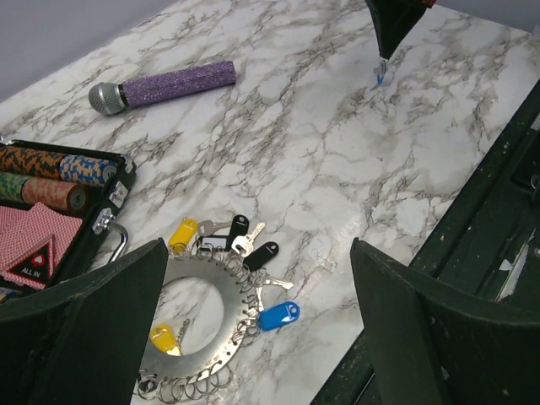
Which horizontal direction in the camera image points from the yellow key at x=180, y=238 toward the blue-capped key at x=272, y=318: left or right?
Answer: Right.
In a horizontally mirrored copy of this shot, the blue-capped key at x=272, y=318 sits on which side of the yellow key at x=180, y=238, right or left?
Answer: Left.
